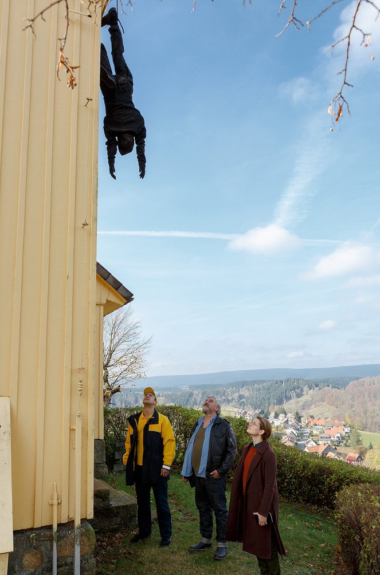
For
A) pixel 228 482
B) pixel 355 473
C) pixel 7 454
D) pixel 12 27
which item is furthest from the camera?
pixel 228 482

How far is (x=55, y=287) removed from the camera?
4.13m

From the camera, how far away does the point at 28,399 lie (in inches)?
152

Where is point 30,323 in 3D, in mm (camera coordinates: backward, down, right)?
(-3965, 334, -1463)

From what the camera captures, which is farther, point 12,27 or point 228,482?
point 228,482

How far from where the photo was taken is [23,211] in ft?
13.3

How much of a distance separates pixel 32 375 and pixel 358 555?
397 cm

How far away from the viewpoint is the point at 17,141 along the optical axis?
4.17 m

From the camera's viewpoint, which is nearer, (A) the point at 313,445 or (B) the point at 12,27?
(B) the point at 12,27

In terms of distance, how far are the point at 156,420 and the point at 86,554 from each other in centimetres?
175

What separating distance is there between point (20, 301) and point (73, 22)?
121 inches

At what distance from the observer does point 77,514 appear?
386cm

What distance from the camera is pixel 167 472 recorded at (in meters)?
5.24

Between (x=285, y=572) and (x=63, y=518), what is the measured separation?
105 inches

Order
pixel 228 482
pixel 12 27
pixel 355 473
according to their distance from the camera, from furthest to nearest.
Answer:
pixel 228 482, pixel 355 473, pixel 12 27

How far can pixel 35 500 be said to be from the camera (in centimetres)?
378

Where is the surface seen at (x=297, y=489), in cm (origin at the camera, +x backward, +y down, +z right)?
(-820, 385, 203)

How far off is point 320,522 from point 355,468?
4.03ft

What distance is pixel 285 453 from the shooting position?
8547 millimetres

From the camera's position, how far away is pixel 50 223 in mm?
4195

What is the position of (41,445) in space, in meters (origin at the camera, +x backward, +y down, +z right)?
(-3.85, 1.41, -1.32)

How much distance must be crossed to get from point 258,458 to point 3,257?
3.09 metres
